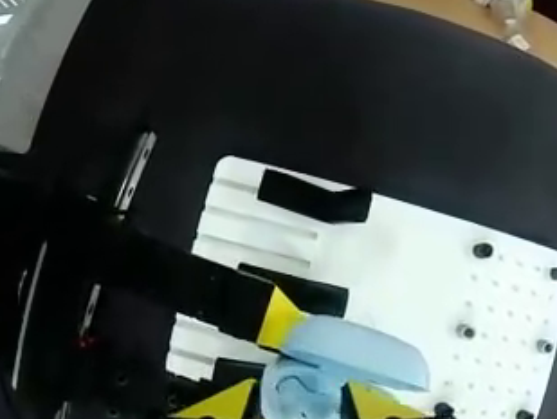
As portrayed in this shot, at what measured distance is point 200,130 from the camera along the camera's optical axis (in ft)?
0.898

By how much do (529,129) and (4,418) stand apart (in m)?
0.524

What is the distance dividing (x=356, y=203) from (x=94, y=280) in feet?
0.517

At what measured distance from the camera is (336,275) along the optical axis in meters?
0.250

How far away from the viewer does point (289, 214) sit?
0.257 meters

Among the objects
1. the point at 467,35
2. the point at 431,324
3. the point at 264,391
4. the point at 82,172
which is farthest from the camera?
the point at 467,35

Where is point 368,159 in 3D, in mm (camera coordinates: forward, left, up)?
(270, -64, 37)

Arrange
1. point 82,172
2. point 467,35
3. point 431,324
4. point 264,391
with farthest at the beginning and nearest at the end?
1. point 467,35
2. point 82,172
3. point 431,324
4. point 264,391

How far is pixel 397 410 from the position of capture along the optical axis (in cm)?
8.3

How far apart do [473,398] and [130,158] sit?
0.897 feet

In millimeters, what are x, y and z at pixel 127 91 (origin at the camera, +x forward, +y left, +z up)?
(281, 123, 97)

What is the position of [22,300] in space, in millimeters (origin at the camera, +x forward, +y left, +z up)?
(105, 87, -28)

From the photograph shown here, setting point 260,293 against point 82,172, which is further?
point 82,172

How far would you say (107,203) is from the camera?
0.412 ft

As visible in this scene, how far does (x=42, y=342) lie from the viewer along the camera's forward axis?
107 millimetres

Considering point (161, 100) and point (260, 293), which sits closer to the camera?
point (260, 293)

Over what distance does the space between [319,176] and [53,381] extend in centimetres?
21.0

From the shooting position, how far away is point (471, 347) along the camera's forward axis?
240 mm

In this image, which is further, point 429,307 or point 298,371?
point 429,307

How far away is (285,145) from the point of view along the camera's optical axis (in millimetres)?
271

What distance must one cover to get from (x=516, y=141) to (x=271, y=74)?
0.210 metres

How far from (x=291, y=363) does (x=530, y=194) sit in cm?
26.4

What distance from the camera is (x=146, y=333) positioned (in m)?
0.245
